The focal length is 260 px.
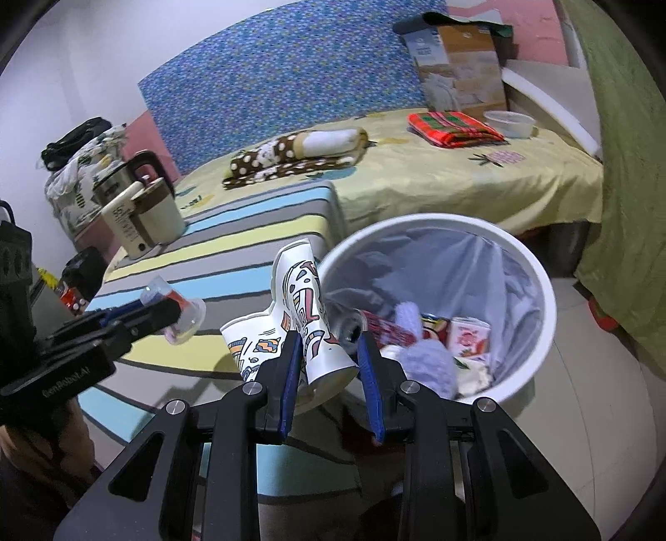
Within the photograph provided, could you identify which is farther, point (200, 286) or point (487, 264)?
point (200, 286)

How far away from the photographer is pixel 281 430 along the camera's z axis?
0.065 metres

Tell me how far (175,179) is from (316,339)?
183.2cm

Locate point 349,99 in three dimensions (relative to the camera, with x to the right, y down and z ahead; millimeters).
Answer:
(134, -983, 1177)

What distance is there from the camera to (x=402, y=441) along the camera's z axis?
6.5 cm

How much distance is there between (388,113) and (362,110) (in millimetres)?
148

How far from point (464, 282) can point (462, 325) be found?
2.30 inches

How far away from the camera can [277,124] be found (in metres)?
1.280

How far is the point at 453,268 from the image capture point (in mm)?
295

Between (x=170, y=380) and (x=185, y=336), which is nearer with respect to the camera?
(x=185, y=336)

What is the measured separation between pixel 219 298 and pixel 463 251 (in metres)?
0.304

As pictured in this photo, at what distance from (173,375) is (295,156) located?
0.726m

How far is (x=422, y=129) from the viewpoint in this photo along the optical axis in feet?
2.429

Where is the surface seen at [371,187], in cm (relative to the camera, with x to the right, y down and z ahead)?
(10.7, -20.7, 56.8)

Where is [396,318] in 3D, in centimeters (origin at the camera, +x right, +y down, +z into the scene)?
(8.4, 5.0, 29.3)

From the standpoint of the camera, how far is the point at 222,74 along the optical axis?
3.410 ft

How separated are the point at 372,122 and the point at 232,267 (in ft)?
3.665

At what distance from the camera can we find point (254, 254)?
346 mm

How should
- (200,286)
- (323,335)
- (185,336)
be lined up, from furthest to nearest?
(200,286) > (185,336) > (323,335)

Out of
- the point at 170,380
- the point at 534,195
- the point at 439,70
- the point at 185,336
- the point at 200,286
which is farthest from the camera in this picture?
the point at 439,70

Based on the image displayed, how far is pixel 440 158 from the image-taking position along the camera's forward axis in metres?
0.605

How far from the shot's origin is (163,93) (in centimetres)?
105.9

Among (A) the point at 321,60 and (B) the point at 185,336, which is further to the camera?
(A) the point at 321,60
